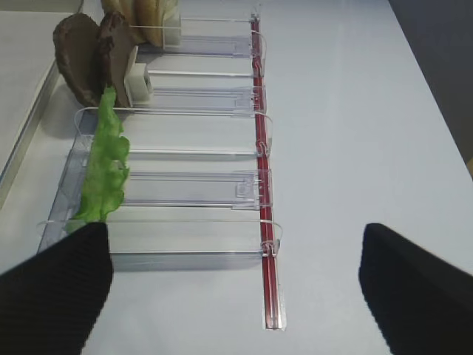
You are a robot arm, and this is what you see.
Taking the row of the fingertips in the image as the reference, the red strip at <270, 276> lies below it.
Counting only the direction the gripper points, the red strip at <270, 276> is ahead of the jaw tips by 12.9 centimeters.
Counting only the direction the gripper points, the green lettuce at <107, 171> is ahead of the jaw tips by 12.0 centimeters.
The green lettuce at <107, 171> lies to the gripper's left.
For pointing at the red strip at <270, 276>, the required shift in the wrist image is down.
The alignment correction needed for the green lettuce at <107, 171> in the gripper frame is 8.7 centimeters to the left and 2.5 centimeters down.
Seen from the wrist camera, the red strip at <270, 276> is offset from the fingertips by 2.6 centimeters to the right.
